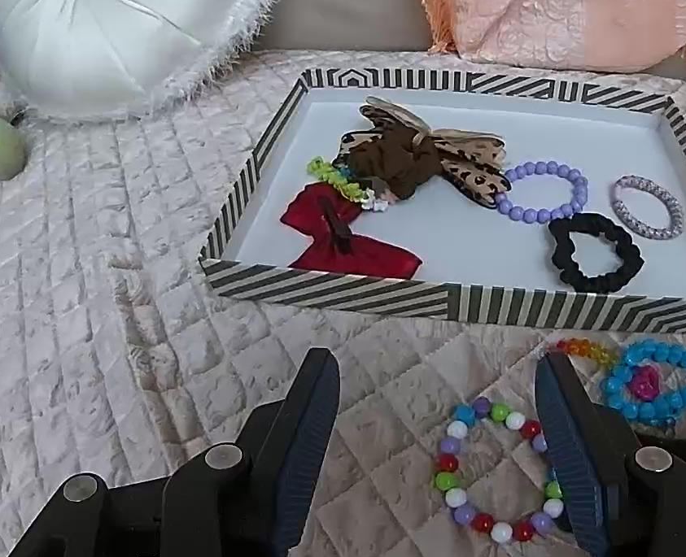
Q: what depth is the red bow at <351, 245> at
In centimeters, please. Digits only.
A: 30.7
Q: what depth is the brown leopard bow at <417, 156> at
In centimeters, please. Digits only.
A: 34.4
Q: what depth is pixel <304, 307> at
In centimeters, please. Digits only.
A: 30.4
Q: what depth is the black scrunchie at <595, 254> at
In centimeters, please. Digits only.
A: 29.4
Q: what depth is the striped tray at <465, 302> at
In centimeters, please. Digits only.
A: 26.2
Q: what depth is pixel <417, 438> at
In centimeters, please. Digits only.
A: 23.9
